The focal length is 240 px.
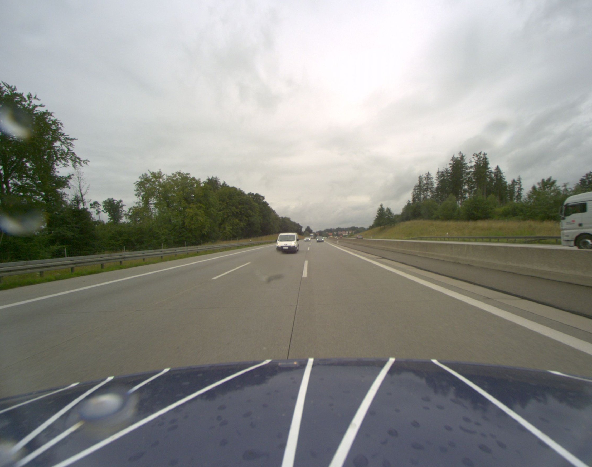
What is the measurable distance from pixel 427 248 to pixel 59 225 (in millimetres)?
48900

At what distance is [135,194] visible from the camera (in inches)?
2285

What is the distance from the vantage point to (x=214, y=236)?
69068 millimetres

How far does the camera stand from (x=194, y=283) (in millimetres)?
9255

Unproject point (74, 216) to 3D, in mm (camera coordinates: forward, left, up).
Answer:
(40664, 34928, 2676)

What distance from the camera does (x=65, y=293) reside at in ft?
28.0

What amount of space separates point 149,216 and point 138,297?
179ft

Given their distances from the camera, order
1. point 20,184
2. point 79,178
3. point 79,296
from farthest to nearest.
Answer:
point 79,178 > point 20,184 > point 79,296

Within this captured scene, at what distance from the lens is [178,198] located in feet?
180

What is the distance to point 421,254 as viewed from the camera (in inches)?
558

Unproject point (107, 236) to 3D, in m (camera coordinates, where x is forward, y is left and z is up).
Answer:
(43.10, 31.82, -0.57)

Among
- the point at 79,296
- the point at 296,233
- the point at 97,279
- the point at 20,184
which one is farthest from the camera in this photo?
the point at 20,184

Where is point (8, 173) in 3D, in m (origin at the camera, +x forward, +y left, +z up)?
(26.36, 28.79, 6.03)

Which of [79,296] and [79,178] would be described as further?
[79,178]

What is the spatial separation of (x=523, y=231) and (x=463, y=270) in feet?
95.5

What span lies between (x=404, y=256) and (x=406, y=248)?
63.9 inches

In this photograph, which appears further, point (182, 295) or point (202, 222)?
point (202, 222)

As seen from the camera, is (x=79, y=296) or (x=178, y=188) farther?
(x=178, y=188)

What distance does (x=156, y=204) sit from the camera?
2034 inches

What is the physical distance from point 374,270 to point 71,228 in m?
46.7

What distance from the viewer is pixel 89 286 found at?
9581mm

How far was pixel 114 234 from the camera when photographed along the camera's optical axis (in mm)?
43994

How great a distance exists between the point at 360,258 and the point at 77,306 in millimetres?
13198
